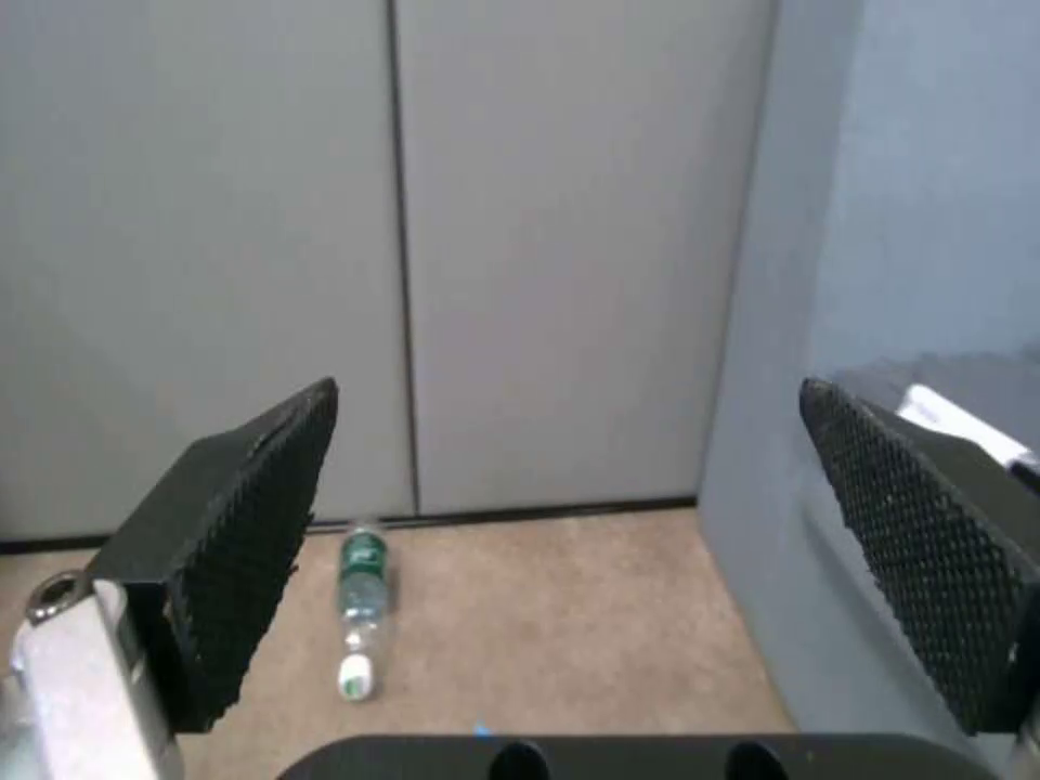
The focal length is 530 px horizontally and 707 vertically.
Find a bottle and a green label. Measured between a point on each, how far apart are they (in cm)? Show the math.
Bottle: pixel (363, 594), depth ≈ 58.4 cm
Green label: pixel (363, 554), depth ≈ 61.4 cm
Gap in the image plane ≈ 2.8 cm
Depth gap = 61.4 − 58.4 = 3.0 cm
Total distance = √(gap in the image plane² + depth gap²) = √(2.8² + 3.0²) = 4.1 cm
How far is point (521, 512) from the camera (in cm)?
74.7
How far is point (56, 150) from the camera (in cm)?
51.4
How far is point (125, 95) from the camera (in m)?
0.502
